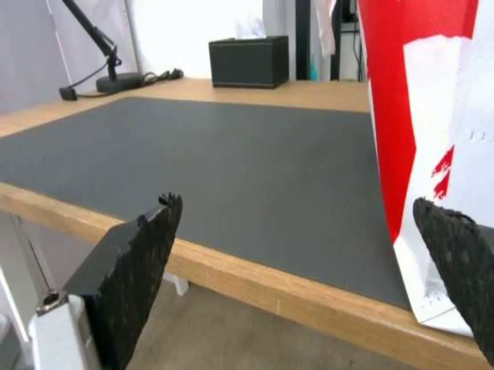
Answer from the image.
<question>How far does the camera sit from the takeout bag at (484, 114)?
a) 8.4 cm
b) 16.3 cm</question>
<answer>b)</answer>
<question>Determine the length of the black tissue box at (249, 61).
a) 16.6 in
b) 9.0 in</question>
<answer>b)</answer>
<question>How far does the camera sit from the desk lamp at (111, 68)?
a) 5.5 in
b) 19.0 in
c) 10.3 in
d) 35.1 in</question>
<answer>d)</answer>
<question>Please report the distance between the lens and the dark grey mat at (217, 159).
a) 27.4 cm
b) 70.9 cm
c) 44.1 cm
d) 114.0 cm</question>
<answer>c)</answer>
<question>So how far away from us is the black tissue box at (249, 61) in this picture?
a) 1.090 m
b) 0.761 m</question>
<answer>b)</answer>
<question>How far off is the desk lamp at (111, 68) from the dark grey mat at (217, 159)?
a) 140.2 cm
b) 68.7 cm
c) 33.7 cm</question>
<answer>b)</answer>
